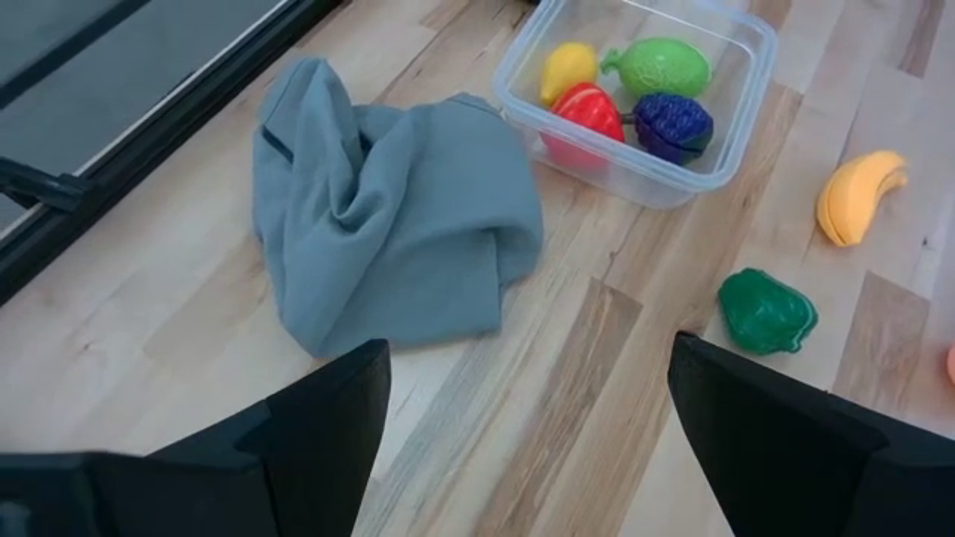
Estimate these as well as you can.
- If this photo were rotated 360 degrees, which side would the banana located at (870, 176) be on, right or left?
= right
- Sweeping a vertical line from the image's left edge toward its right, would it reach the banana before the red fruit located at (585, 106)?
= no
